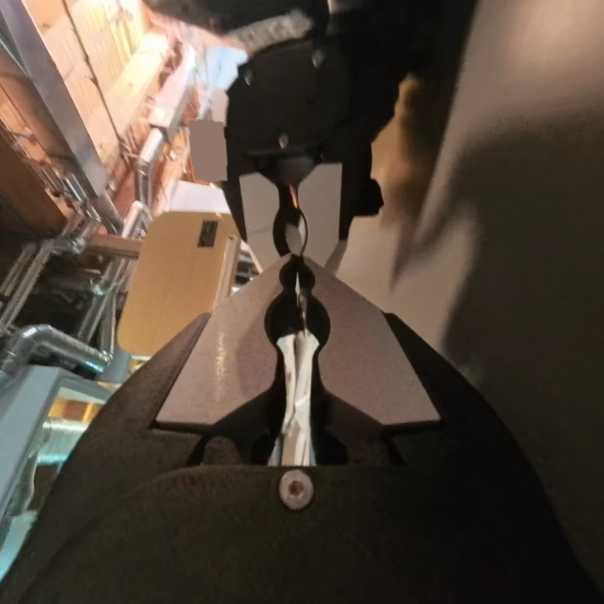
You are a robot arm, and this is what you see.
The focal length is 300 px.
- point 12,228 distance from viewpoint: 283.5 centimetres
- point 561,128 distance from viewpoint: 8.6 centimetres
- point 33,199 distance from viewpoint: 259.7 centimetres
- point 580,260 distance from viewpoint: 7.6 centimetres
